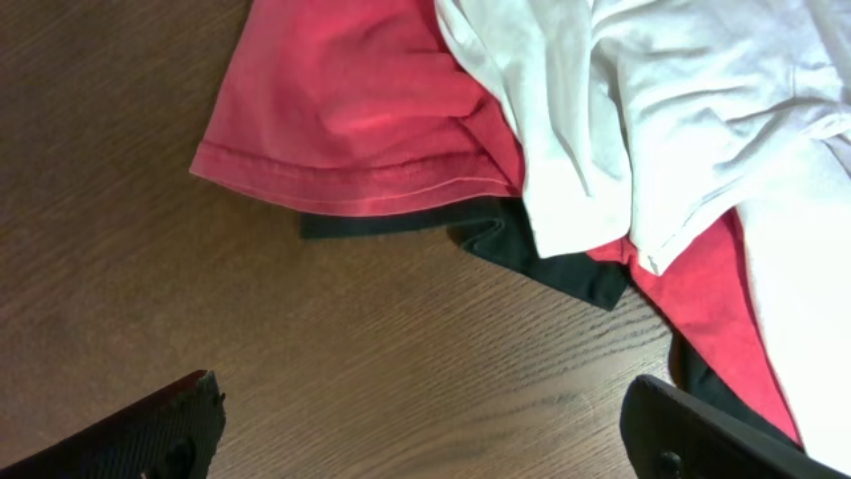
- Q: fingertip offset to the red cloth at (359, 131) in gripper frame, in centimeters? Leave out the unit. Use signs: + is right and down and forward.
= [-2.9, -3.4, 12.6]
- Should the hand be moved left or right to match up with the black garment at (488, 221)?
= right
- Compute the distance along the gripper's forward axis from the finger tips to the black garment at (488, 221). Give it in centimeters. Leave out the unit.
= 10.9
